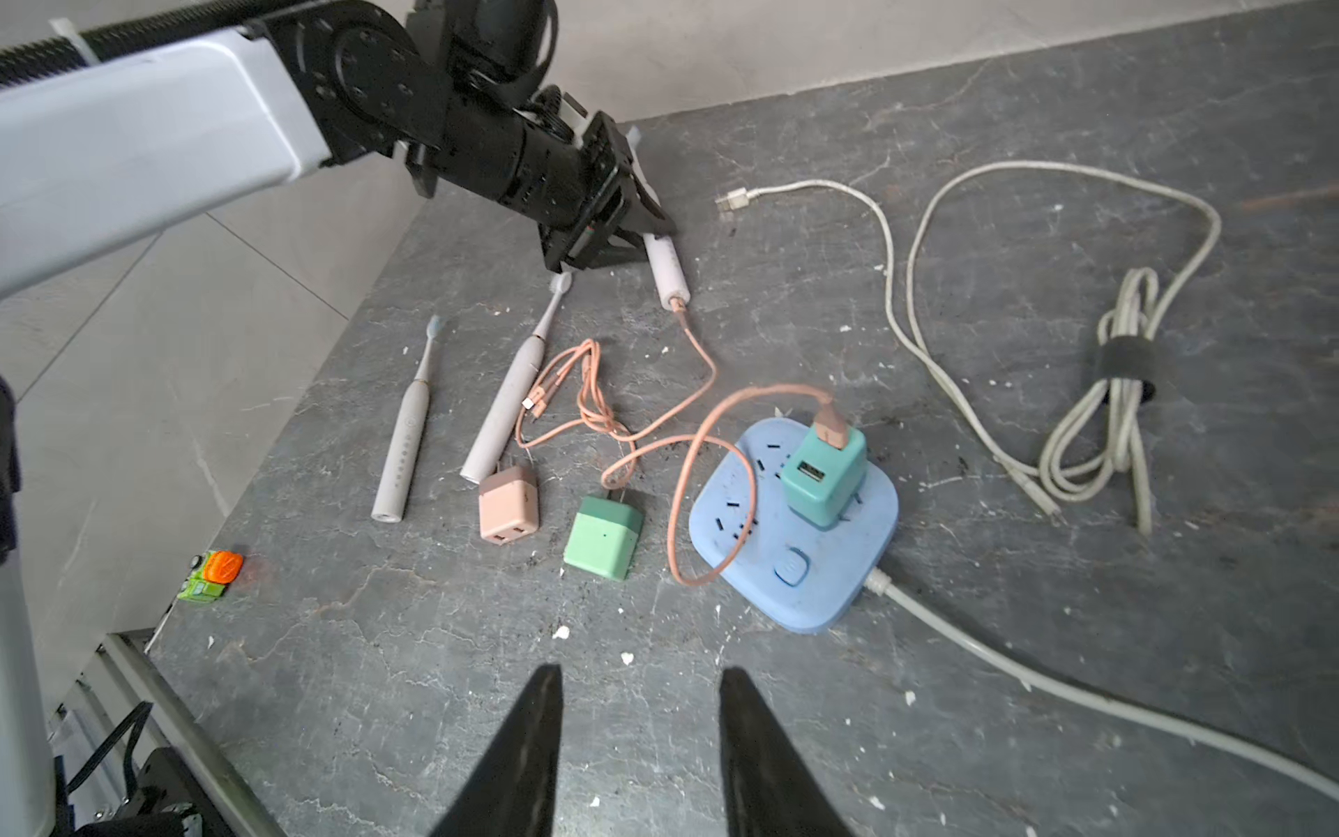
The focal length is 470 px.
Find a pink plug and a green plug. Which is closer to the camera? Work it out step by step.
Pink plug: at (509, 503), depth: about 34.7 cm
Green plug: at (604, 536), depth: about 30.6 cm
Compare the depths: 30.6 < 34.7
Closer to the camera: green plug
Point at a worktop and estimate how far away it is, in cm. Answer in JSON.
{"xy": [905, 724], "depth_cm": 22.9}
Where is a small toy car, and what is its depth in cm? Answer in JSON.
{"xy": [210, 577], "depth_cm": 46.5}
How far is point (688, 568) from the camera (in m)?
0.303
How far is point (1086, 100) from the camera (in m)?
0.338
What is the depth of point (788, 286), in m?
0.370
